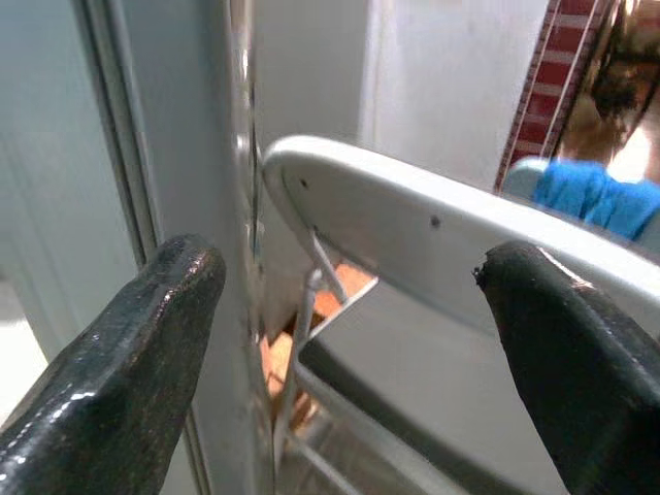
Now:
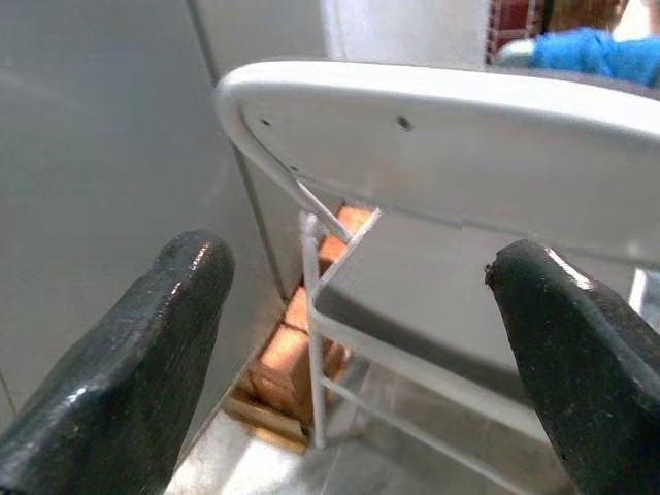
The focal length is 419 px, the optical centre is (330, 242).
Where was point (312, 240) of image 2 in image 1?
[313, 294]
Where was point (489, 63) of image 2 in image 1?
[502, 166]
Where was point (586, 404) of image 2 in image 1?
on the gripper
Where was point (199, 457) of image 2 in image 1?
hidden
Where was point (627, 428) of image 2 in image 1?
on the gripper
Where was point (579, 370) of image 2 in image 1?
on the gripper
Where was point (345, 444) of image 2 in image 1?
out of view
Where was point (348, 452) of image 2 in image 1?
out of view
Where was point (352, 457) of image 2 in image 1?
out of view
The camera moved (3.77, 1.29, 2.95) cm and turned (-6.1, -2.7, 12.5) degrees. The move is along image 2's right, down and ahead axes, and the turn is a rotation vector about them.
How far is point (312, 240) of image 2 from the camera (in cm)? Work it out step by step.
In image 1: (313, 294)
Lens distortion: small
Corrected for the turn = (313, 294) rotated by (6.1, 2.7, -12.5) degrees = (339, 250)
Disparity in x = 339 - 312 = 27 px
Pixels from centre = 339 - 330 = 9 px
Depth = (focal length × move right - pixels from centre × move ahead) / disparity = (419 × 3.77 - 9 × 2.95) / 27 = (1579.63 - 26.55) / 27 = 1553.08 / 27 = 57.5 cm
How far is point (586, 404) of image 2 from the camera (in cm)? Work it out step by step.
In image 1: it moves with the camera, so can't triangulate
Estimated depth ≈ 6.8 cm
